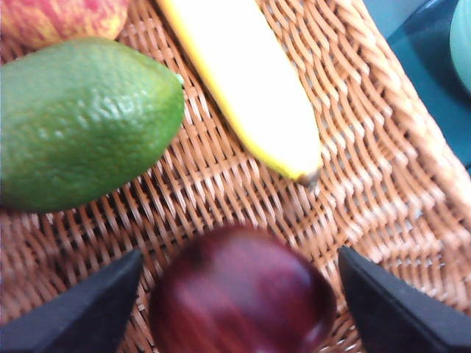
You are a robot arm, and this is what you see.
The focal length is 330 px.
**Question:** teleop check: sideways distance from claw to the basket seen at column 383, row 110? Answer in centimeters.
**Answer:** 6.1cm right

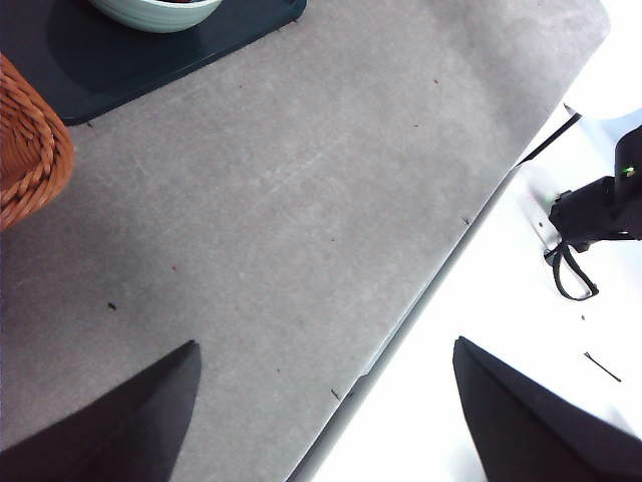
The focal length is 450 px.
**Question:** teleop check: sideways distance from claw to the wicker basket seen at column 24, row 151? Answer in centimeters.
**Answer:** 15.6cm left

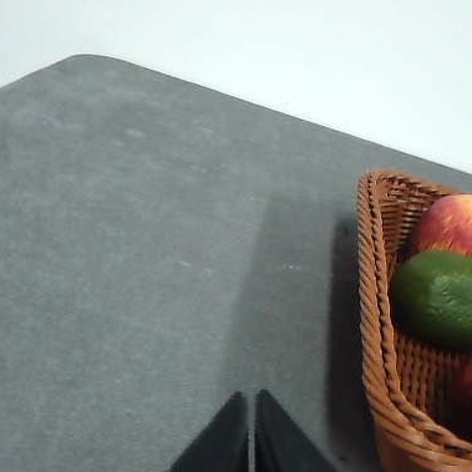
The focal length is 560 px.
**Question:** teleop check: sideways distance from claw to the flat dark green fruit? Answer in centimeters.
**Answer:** 11.6cm right

